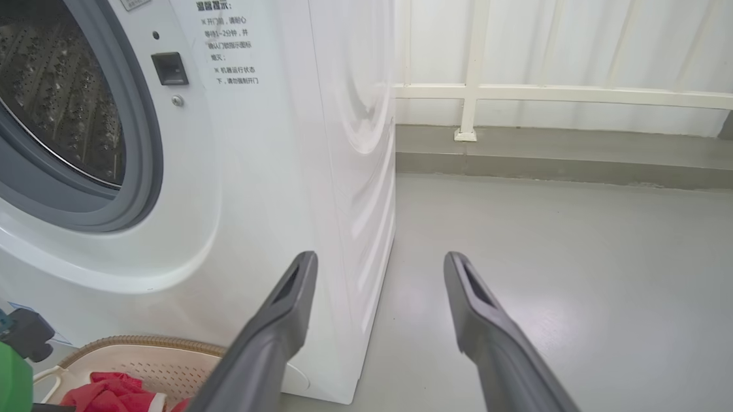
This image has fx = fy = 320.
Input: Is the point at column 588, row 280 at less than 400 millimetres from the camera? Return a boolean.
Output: false
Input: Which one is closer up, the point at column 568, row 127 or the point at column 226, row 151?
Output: point at column 226, row 151
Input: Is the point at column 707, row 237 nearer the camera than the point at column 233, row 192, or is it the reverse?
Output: point at column 233, row 192
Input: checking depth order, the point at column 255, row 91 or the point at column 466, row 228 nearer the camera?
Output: point at column 255, row 91
